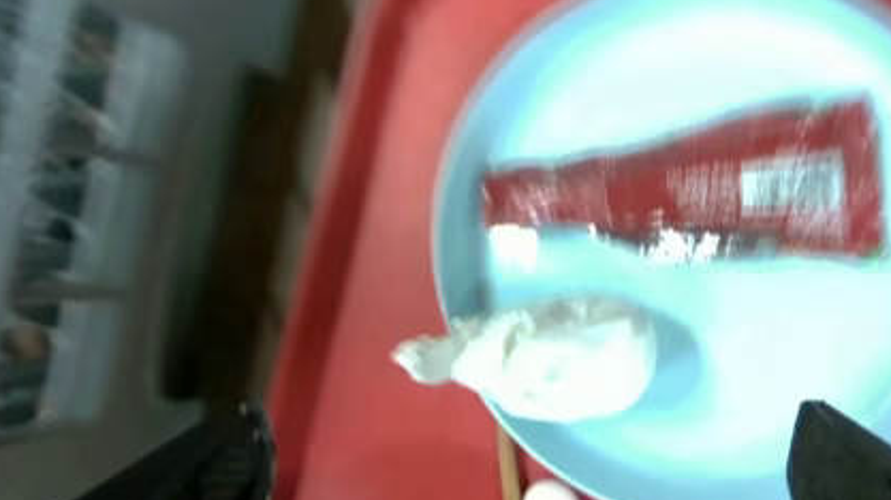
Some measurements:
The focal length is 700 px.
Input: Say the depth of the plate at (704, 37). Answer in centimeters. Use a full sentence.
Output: The plate at (704, 37) sits 24.2 centimeters from the camera.
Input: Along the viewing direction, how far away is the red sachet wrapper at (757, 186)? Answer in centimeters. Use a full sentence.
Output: Looking through the camera, the red sachet wrapper at (757, 186) is about 22.8 centimeters away.
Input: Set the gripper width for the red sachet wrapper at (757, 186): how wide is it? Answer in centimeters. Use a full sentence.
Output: The estimated width of the red sachet wrapper at (757, 186) is 4.3 centimeters.
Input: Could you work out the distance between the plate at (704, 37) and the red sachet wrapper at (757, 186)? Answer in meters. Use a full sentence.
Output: From the plate at (704, 37) to the red sachet wrapper at (757, 186) it is 0.056 meters.
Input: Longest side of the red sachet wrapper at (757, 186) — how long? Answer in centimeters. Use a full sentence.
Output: From one end to the other, the red sachet wrapper at (757, 186) is roughly 13.6 centimeters.
